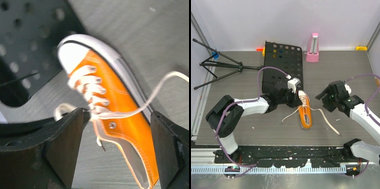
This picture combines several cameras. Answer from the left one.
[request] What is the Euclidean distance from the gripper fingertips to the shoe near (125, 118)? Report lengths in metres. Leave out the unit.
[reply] 0.08
